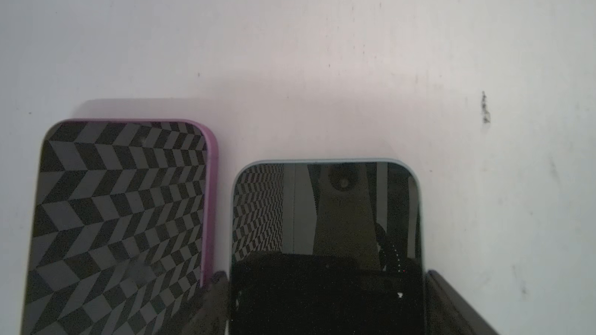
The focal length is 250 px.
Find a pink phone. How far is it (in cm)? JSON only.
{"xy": [119, 225], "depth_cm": 9.9}
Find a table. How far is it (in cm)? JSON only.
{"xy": [324, 12], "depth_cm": 11.7}
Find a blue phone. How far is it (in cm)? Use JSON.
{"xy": [324, 206], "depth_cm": 9.3}
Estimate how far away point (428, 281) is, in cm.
8.6
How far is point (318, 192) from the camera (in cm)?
9.4
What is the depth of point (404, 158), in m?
0.106
